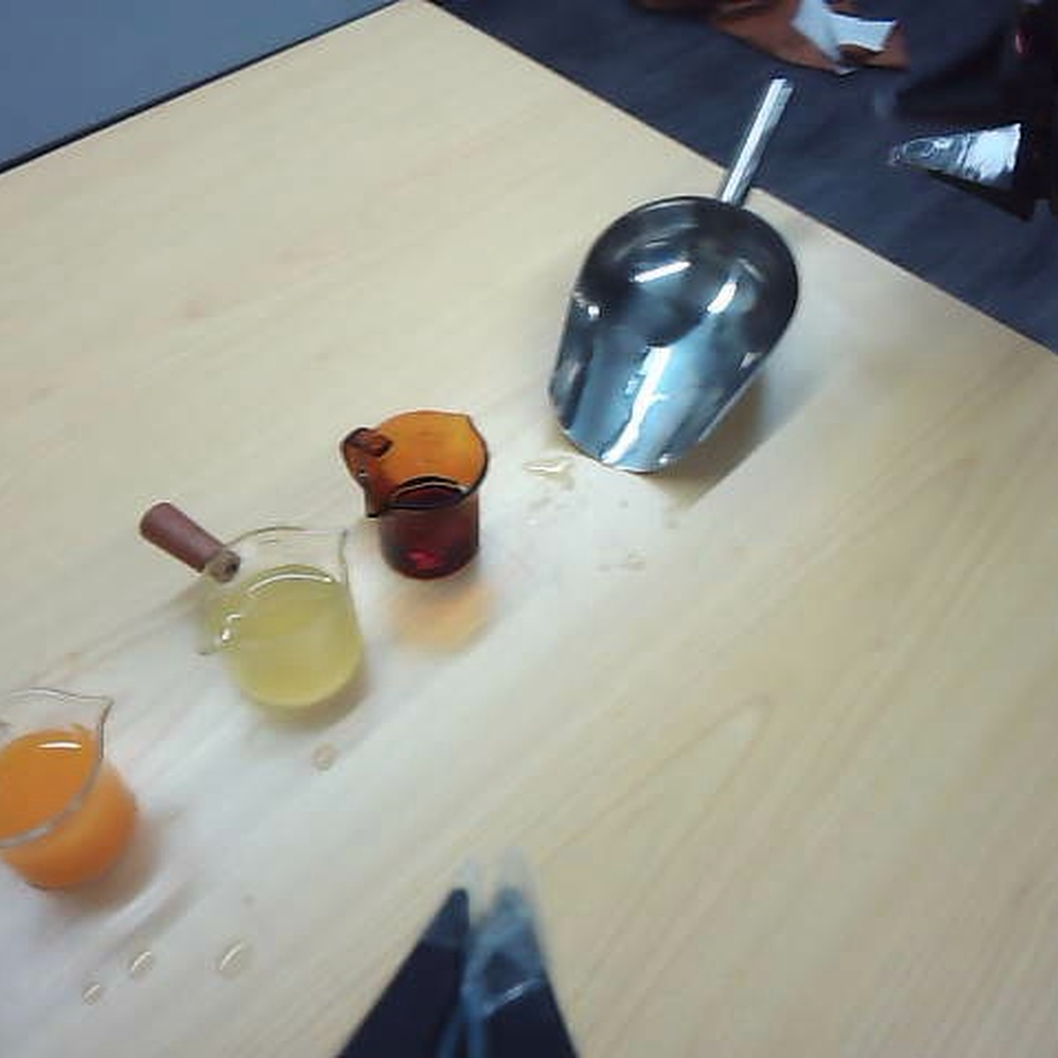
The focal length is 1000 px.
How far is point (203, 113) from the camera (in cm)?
69.6
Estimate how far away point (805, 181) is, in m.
1.969
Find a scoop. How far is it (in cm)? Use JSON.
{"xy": [682, 303], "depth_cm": 55.7}
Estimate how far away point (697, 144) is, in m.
2.053
